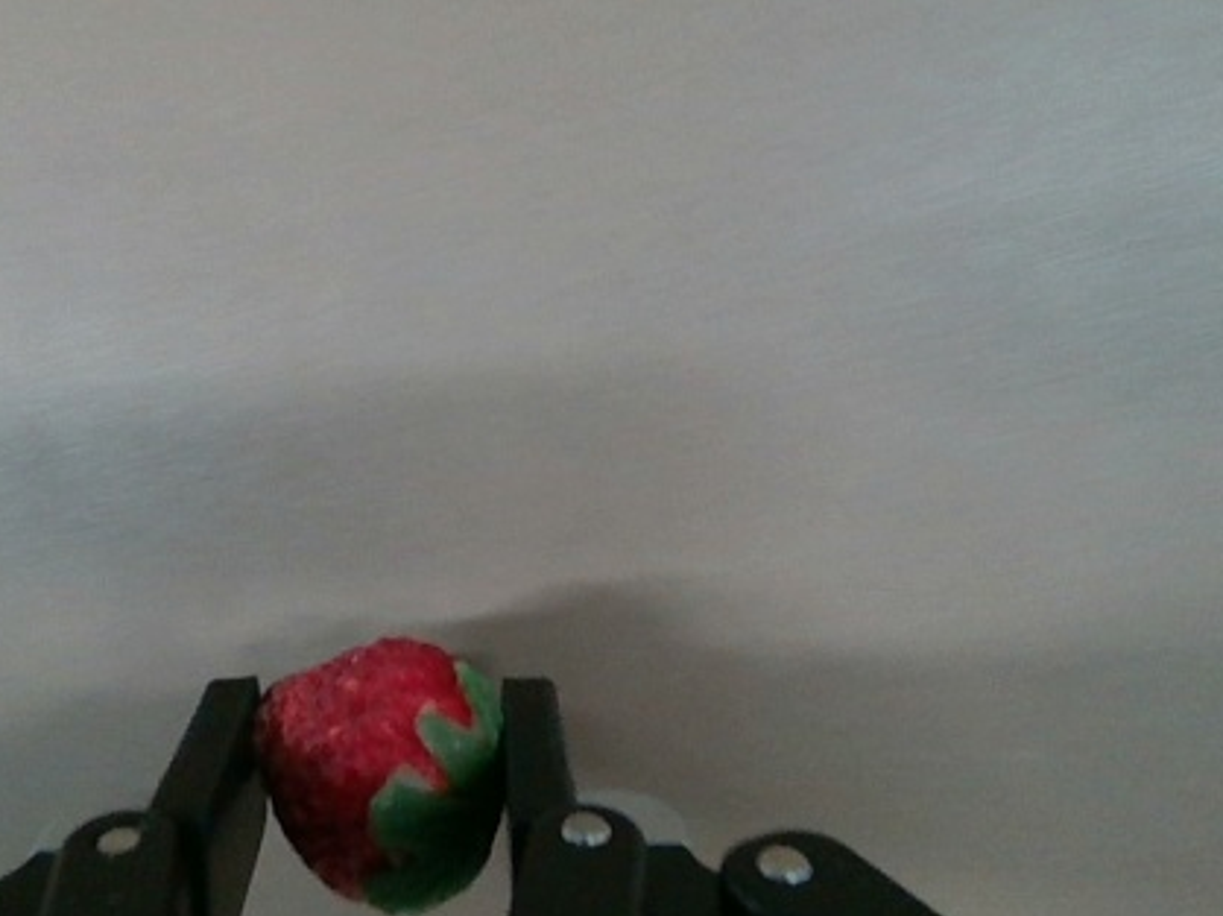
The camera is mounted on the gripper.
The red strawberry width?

around 1.1 inches

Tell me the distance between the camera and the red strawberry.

around 5.2 inches

